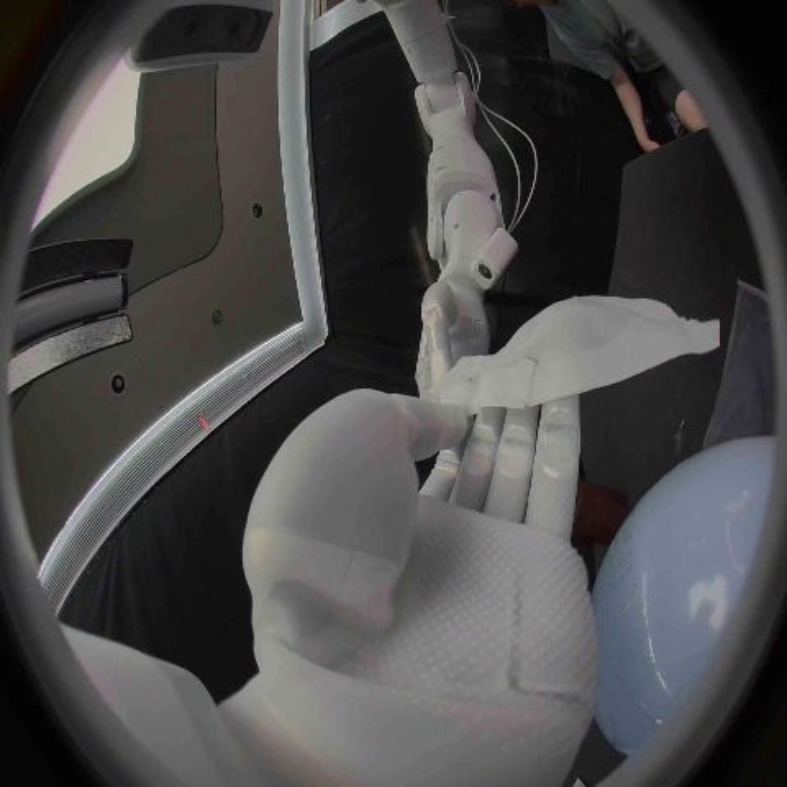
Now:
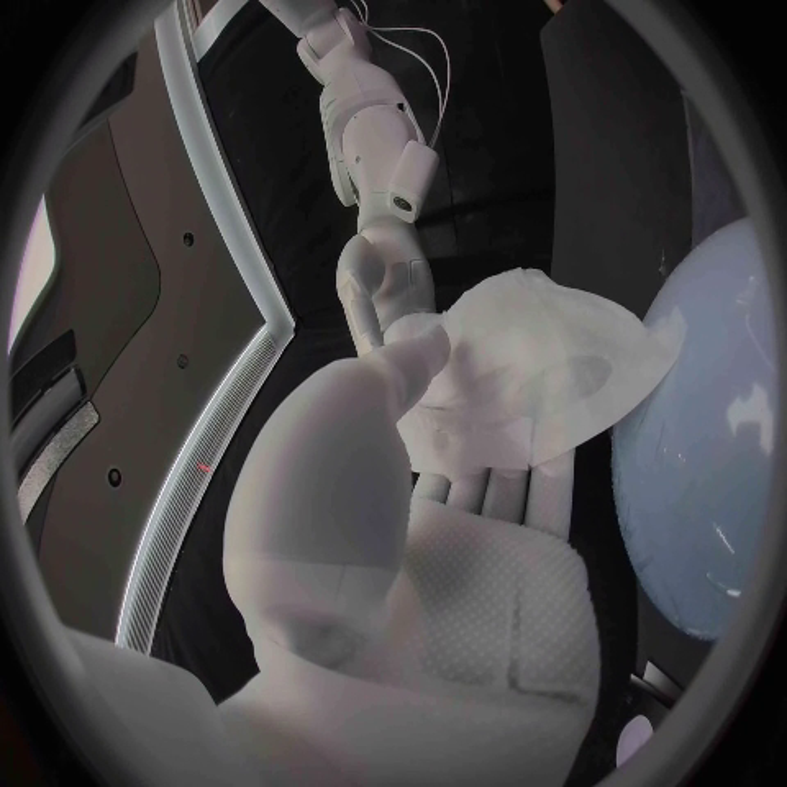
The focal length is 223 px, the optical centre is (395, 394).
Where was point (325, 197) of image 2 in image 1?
[390, 234]
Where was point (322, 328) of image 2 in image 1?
[351, 351]
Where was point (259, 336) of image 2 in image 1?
[293, 330]
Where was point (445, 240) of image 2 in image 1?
[492, 318]
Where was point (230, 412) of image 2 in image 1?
[244, 385]
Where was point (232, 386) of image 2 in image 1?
[253, 362]
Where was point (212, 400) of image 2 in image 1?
[231, 366]
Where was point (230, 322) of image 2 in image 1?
[270, 304]
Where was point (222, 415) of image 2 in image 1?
[235, 384]
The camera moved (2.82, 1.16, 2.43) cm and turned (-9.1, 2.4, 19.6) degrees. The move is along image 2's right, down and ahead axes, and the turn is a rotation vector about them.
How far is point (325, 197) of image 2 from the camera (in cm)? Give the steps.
Same point in image 1: (390, 234)
Lens distortion: too large to triangulate
Depth by eye ≈ 98.6 cm
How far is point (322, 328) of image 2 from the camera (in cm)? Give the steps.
Same point in image 1: (351, 351)
Lens distortion: too large to triangulate
Depth by eye ≈ 155.1 cm
